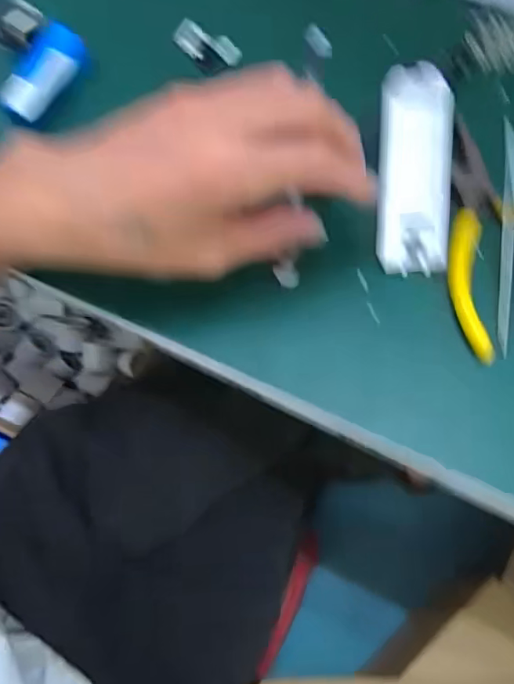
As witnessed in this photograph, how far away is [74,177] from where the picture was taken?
0.25 metres

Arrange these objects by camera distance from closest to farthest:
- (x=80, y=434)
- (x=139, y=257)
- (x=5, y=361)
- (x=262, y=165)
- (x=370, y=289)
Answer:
(x=262, y=165) → (x=139, y=257) → (x=370, y=289) → (x=80, y=434) → (x=5, y=361)

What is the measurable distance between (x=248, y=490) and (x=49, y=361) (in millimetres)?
670

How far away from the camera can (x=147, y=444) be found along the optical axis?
43.6 cm

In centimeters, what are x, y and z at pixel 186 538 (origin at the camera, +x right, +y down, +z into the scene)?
(-5.9, 16.7, 41.2)

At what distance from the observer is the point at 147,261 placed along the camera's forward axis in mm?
259

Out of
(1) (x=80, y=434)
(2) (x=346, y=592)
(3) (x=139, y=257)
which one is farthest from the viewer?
(2) (x=346, y=592)

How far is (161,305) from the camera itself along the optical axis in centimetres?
31.5

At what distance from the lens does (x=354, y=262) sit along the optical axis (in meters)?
0.30

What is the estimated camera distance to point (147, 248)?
0.25 meters

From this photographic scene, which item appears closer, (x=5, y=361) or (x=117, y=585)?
(x=117, y=585)

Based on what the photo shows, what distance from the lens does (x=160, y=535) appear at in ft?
1.35

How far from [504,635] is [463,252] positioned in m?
0.53

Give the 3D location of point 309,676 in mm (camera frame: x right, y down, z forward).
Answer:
(90, 595, 796)

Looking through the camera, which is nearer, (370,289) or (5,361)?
(370,289)

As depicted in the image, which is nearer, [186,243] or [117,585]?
[186,243]

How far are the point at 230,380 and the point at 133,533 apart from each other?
20.4cm

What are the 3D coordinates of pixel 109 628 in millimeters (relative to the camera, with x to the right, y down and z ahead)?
(-112, 219, 368)

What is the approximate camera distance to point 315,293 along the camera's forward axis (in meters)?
0.31

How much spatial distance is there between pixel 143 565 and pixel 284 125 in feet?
1.10

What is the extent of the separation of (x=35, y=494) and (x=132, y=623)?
12.8cm

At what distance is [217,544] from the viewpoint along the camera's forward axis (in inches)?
16.17

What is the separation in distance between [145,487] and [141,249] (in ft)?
0.80
